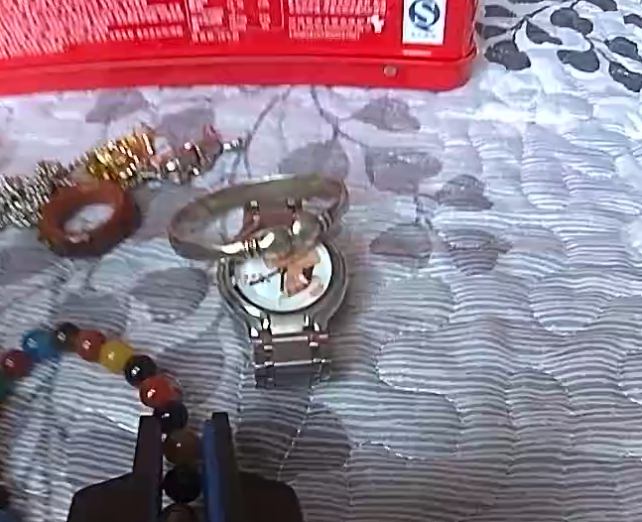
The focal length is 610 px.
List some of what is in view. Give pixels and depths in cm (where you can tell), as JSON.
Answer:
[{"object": "multicolored bead bracelet", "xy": [21, 383]}, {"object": "wristwatch", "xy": [284, 285], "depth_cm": 14.1}, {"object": "open red tin", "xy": [181, 28], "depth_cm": 20.6}]

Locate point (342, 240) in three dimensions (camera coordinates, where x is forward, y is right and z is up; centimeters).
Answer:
(17.3, 0.6, 0.6)

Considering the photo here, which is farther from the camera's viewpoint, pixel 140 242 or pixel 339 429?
pixel 140 242

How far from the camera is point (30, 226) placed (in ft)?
0.577

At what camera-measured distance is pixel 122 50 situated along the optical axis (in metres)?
0.212

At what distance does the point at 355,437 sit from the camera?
134 millimetres

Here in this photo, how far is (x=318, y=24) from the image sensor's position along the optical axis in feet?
0.673

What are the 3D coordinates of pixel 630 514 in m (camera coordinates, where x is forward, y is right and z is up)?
(0.119, 0.074, -0.055)

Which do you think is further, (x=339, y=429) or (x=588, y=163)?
(x=588, y=163)

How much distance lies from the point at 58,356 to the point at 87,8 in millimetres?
131

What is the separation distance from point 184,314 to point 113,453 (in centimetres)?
4.2

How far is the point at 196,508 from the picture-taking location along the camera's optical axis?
4.56 inches

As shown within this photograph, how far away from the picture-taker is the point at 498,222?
0.587 ft

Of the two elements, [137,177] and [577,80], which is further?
[577,80]

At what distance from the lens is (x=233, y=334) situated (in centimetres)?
15.0

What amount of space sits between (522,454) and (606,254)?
0.072 m

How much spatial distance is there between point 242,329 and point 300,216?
32mm

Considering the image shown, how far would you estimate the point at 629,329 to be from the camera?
15.2cm
